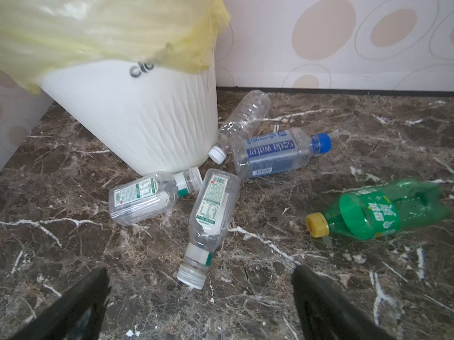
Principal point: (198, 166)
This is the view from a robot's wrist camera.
> Relative to the point where the closed fingertips meet, find the position of the green-and-white label along the camera axes x right, y down, z forward. Give the answer in mm.
(18, 10, 185)
